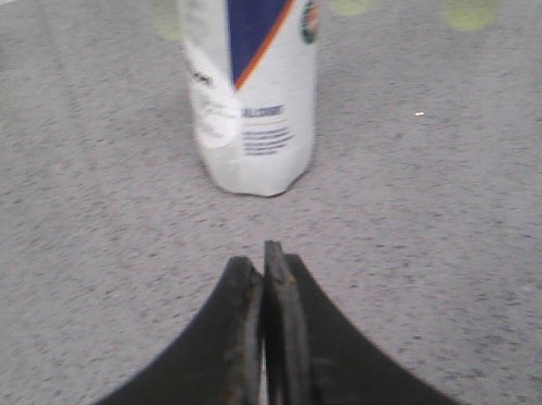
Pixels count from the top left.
The spot at pixel <223, 31> or the spot at pixel <313, 155>: which one is farther away from the camera? the spot at pixel <313, 155>
Does the spot at pixel <89, 145> or the spot at pixel <381, 311> sit farther from the camera? the spot at pixel <89, 145>
From where the camera is, is the spot at pixel <231, 307> the more distant one compared to the spot at pixel <299, 105>? Answer yes or no. no
